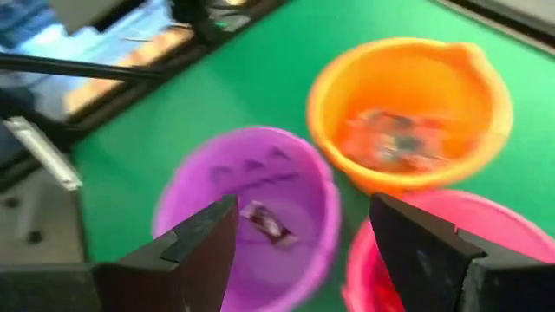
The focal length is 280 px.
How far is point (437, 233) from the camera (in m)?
0.071
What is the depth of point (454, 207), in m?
0.235
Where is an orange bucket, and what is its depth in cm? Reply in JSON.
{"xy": [413, 77], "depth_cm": 31.4}
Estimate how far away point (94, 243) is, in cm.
44.0
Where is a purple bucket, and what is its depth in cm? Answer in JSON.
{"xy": [257, 164], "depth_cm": 34.1}
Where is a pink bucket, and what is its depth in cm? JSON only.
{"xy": [479, 216], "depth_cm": 23.0}
